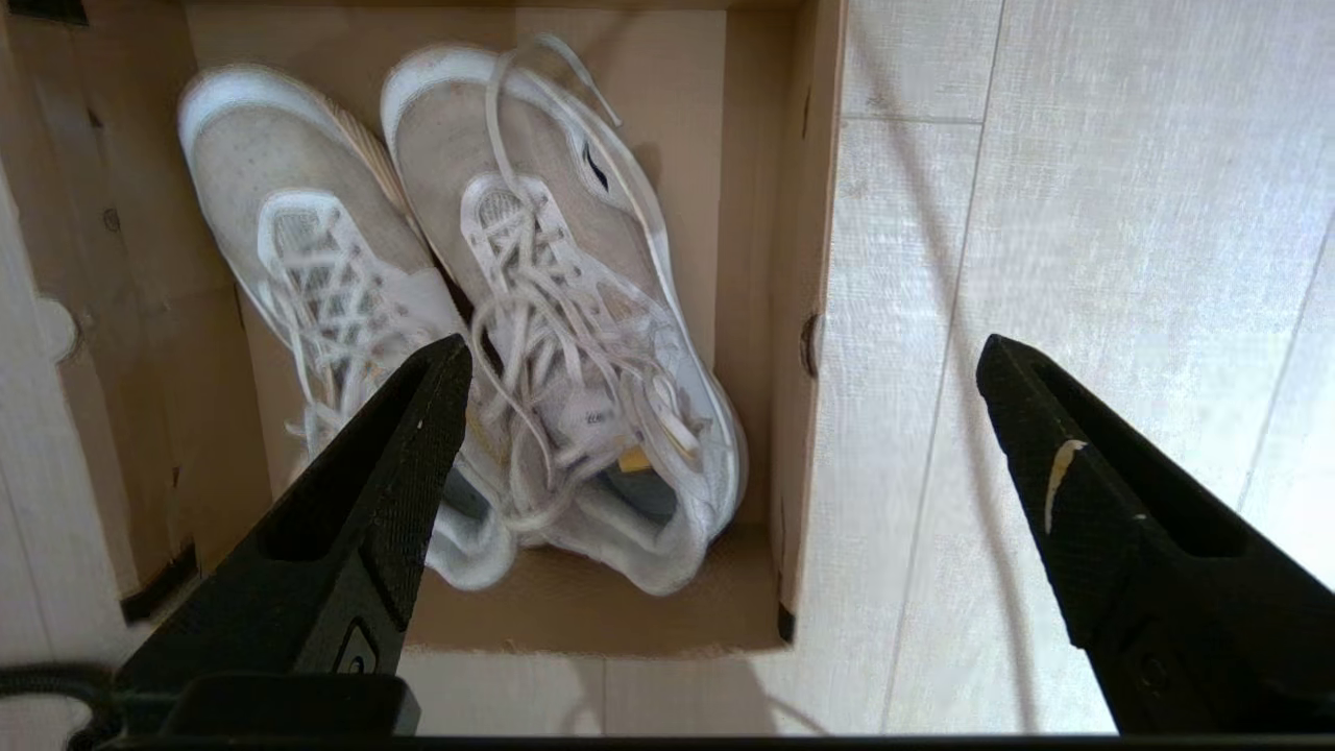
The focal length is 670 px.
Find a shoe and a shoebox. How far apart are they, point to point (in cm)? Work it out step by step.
Shoe: at (526, 184), depth ≈ 32.1 cm
Shoebox: at (715, 71), depth ≈ 35.5 cm
Difference in the image plane ≈ 11.7 cm
Depth difference = 35.5 − 32.1 = 3.4 cm
Straight-line distance = √(difference in the image plane² + depth difference²) = √(11.7² + 3.4²) = 12.2 cm
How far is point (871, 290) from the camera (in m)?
0.388
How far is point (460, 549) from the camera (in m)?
0.320
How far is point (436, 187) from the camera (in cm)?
32.2
